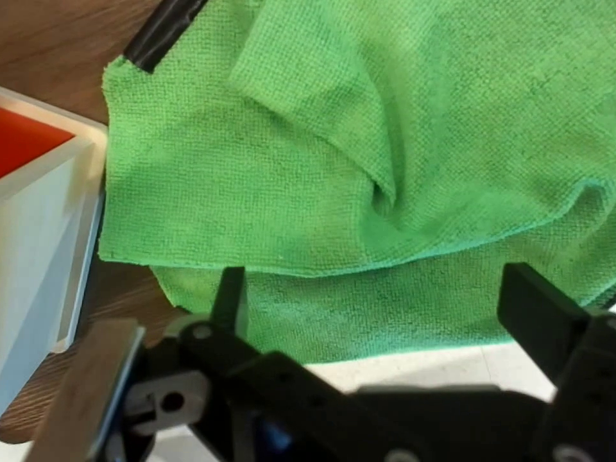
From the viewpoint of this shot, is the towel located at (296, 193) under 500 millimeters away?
Yes
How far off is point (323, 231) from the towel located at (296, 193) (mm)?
25
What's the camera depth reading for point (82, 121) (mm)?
243
